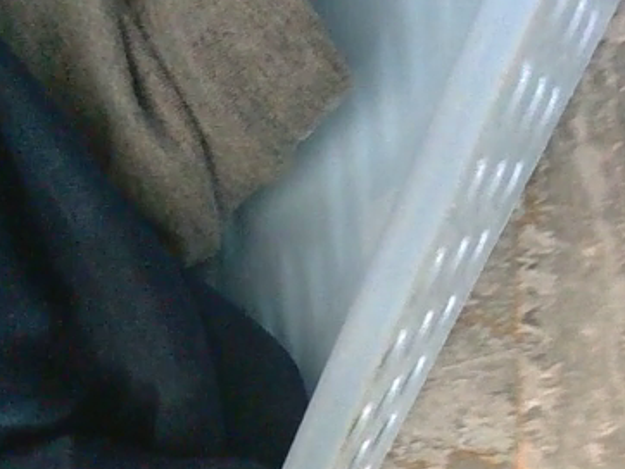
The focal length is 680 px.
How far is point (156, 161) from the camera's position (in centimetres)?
16.3

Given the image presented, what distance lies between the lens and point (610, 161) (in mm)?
135

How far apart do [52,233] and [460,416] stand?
9.7 centimetres

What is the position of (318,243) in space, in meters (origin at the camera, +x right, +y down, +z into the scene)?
(0.002, 0.003, 0.173)

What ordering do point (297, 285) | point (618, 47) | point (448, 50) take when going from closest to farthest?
point (618, 47) < point (448, 50) < point (297, 285)

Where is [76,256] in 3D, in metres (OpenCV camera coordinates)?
(-0.046, 0.005, 0.139)

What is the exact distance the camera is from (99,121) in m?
0.168

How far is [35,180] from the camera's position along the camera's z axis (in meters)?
0.143

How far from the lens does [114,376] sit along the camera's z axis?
0.443 ft

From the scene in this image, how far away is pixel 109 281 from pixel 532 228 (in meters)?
0.089

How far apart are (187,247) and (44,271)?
3.9cm

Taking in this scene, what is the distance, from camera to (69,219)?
140mm

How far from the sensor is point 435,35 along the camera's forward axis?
0.155 m

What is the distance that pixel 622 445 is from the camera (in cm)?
13.6

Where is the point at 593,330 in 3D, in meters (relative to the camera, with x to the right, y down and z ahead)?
(0.061, 0.021, 0.139)

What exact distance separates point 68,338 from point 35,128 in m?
0.043

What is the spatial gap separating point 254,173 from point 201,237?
0.068 feet

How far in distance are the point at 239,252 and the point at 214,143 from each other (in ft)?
0.107

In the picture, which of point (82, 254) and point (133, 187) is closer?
point (82, 254)

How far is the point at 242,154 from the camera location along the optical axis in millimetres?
165

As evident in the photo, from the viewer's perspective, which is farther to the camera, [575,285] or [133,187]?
[133,187]

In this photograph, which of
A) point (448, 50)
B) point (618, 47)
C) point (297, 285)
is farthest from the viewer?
point (297, 285)

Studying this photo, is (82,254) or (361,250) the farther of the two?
(361,250)
